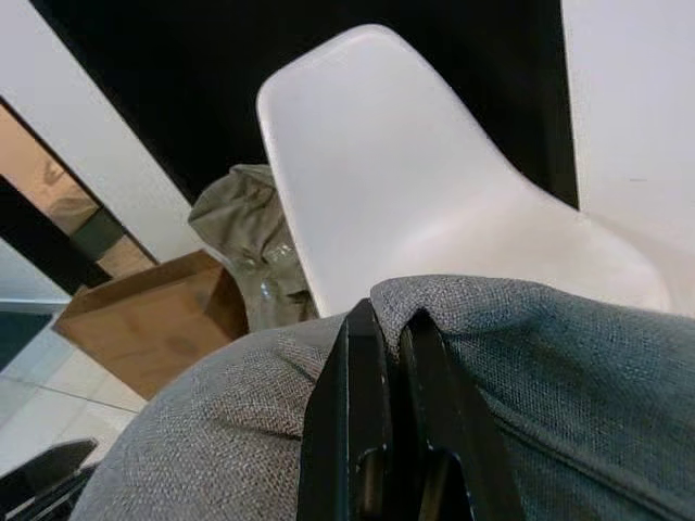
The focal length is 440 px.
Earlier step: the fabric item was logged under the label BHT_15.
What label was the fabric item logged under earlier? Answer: The fabric item was logged under the label BHT_15.
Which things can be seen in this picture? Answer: There is a white chair, a brown cardboard box, a crumpled grey-brown bag-like item, grey and blue-grey fabric, a tiled floor and black gripper fingers.
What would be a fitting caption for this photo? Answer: A gripper grasps fabric in front of a smooth, curved white seat.
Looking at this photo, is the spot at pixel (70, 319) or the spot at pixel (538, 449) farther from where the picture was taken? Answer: the spot at pixel (70, 319)
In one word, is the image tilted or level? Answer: Tilted
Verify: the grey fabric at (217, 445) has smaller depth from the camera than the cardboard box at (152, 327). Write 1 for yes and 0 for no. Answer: 1
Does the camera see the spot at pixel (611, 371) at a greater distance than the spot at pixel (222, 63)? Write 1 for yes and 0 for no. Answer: 0
